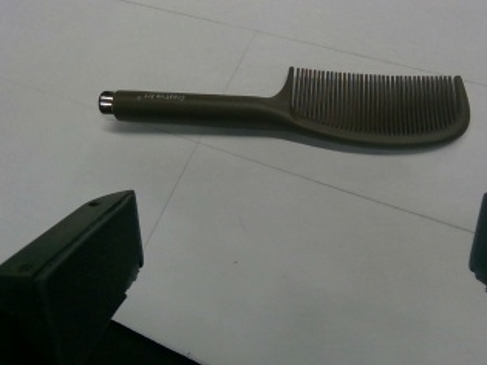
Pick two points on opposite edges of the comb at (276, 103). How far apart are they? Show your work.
Real size ≈ 21.6 cm
Opposite edges: (101, 94), (468, 113)
Apparent size = sqrt((468 - 101)^2 + (113 - 94)^2) = 367 px
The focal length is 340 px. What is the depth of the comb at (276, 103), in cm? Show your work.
Depth = focal length * real size / apparent size = 340 * 21.6 / 367 = 20.0 cm
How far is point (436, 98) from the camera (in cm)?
19.7
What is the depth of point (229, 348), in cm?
16.4
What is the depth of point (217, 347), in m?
0.165
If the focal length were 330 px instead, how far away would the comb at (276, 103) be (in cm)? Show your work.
Depth = focal length * real size / apparent size = 330 * 21.6 / 367 = 19.4 cm
